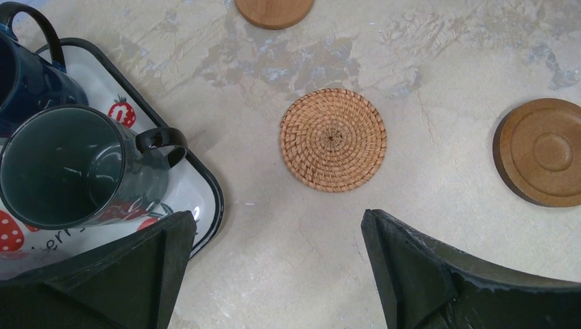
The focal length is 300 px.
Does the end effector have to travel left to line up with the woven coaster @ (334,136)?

No.

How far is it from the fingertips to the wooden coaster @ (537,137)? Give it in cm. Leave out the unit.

29.6

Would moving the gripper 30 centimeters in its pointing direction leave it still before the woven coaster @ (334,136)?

No.

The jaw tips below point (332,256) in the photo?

No.

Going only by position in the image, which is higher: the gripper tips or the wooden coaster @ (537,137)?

The wooden coaster @ (537,137).

